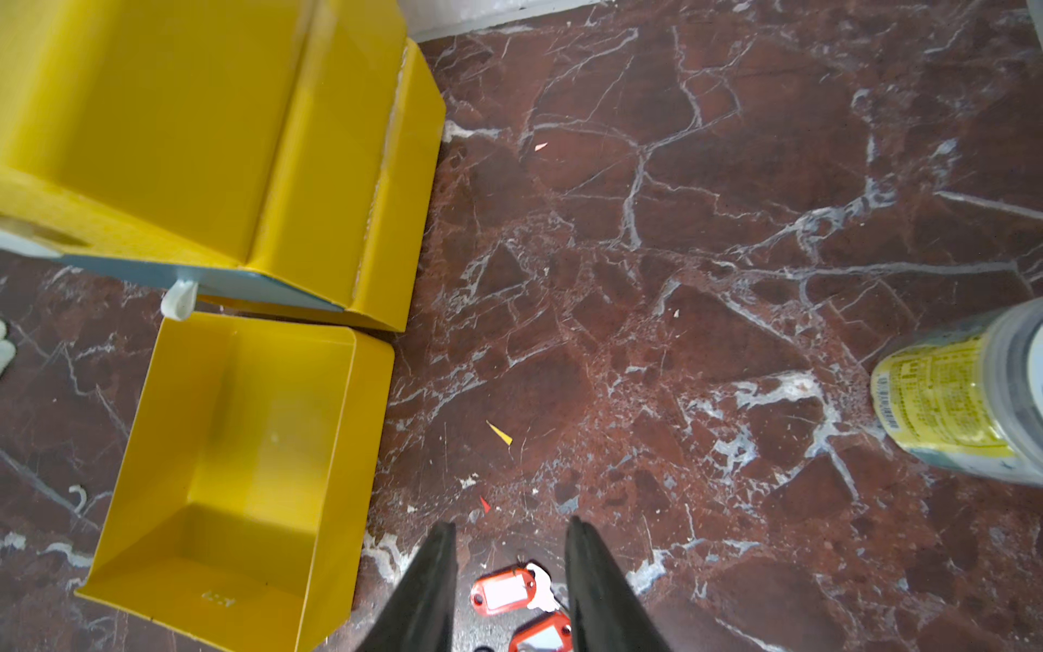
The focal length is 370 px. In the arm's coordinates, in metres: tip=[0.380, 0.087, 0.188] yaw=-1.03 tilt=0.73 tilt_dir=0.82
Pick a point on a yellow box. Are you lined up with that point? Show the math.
Yellow box: pixel (230, 549)
Where the gripper would land if lowered vertically: (571, 463)
Gap right in the picture: about -0.290 m
Gap up in the picture: about -0.072 m
Picture right, in the arm's axes = (cos(yaw), sin(yaw)) = (cos(-1.03), sin(-1.03)) = (0.515, -0.857)
Picture up, in the arm's axes = (-sin(yaw), cos(yaw)) = (0.857, 0.515)
Move = gap right * picture right + gap up * picture up = -0.290 * (0.515, -0.857) + (-0.072) * (0.857, 0.515) = (-0.211, 0.211) m
Target = tip + move = (0.380, 0.087) + (-0.211, 0.211) = (0.169, 0.298) m
Length of the move = sqrt((-0.211)^2 + 0.211^2) = 0.298 m
Lined up (within 0.02 m)? 0.298 >= 0.02, so no
